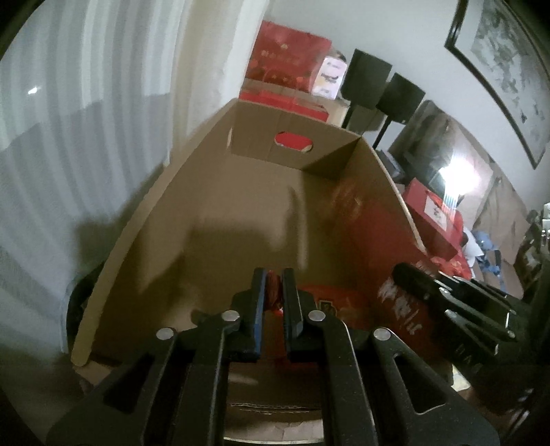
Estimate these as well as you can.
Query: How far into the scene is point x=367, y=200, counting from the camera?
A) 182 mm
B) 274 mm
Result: B) 274 mm
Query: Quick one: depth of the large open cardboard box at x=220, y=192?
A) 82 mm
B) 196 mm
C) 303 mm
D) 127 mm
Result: C) 303 mm
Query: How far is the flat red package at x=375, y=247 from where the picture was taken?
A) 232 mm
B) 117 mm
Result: A) 232 mm
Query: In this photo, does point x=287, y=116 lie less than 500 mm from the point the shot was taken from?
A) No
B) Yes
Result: B) Yes
